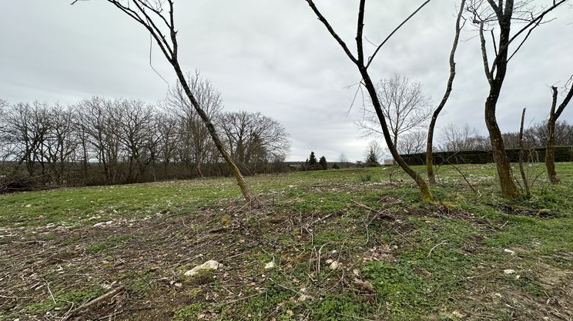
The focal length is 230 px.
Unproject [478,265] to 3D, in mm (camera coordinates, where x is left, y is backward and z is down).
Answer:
(-1794, -2178, 981)

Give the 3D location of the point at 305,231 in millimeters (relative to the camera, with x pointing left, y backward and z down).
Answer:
(-250, -3098, 947)

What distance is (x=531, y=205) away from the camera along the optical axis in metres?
3.89

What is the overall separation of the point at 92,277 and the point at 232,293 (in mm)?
1572

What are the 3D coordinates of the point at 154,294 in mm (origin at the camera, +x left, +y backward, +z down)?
(1147, -2012, 1165)

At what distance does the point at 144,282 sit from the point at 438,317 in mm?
2452

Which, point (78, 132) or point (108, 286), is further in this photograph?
point (78, 132)

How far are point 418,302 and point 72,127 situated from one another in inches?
1282

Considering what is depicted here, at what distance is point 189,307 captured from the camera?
5.92ft

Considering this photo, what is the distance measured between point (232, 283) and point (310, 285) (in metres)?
0.71

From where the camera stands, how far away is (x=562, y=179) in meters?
6.57

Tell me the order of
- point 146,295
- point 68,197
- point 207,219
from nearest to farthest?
point 146,295 → point 207,219 → point 68,197

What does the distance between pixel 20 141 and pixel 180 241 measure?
1159 inches

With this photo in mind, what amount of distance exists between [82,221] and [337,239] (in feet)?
19.4

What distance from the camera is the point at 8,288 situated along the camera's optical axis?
2283mm

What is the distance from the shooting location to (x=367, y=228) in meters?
2.99

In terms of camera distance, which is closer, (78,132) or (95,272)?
(95,272)

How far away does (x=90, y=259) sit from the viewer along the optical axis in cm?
288

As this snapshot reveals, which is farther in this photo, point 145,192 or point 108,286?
point 145,192

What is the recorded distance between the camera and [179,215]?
16.0 ft

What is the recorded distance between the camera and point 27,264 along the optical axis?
9.41ft

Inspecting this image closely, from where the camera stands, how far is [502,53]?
428 centimetres

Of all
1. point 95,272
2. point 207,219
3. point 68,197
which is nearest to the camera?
point 95,272
